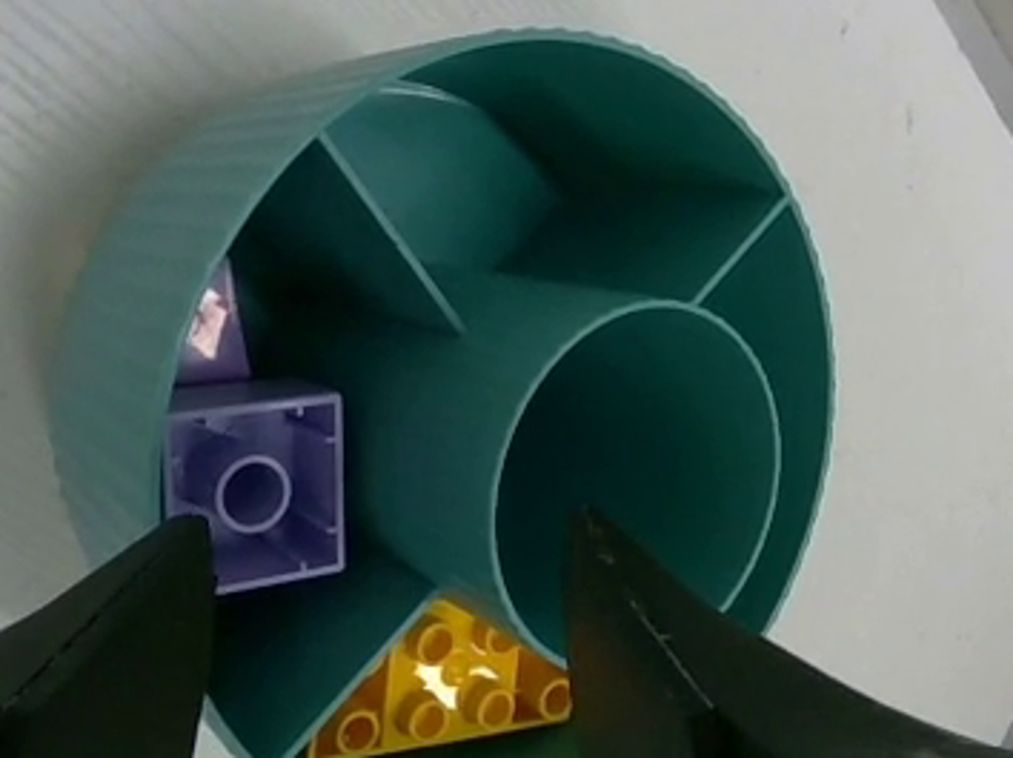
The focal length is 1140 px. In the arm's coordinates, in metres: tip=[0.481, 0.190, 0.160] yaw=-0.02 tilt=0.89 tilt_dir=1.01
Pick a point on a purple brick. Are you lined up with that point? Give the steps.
Purple brick: pixel (258, 444)
Where the gripper would land if lowered straight down: (245, 473)
Gap right in the image ≈ 0.003 m
Gap up in the image ≈ 0.004 m
Image right, in the arm's axes = (cos(yaw), sin(yaw)) = (cos(-0.02), sin(-0.02)) = (1.000, -0.020)
Image up, in the arm's axes = (-sin(yaw), cos(yaw)) = (0.020, 1.000)
Move = gap right · image right + gap up · image up = 0.003 · (1.000, -0.020) + 0.004 · (0.020, 1.000) = (0.003, 0.004) m
Goal = tip + move = (0.481, 0.190) + (0.003, 0.004) = (0.484, 0.194) m
Length of the move = √(0.003² + 0.004²) = 0.005 m
Lined up (within 0.02 m)? 0.005 < 0.02, so yes
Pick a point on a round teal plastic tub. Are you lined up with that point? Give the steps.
Round teal plastic tub: pixel (525, 244)
Where the gripper would land if lowered straight down: (245, 473)
Gap right in the image ≈ 0.096 m
Gap up in the image ≈ 0.035 m
Image right, in the arm's axes = (cos(yaw), sin(yaw)) = (cos(-0.02), sin(-0.02)) = (1.000, -0.020)
Image up, in the arm's axes = (-sin(yaw), cos(yaw)) = (0.020, 1.000)
Move = gap right · image right + gap up · image up = 0.096 · (1.000, -0.020) + 0.035 · (0.020, 1.000) = (0.097, 0.033) m
Goal = tip + move = (0.481, 0.190) + (0.097, 0.033) = (0.578, 0.223) m
Length of the move = √(0.097² + 0.033²) = 0.102 m
Lined up (within 0.02 m)? 0.102 ≥ 0.02, so no
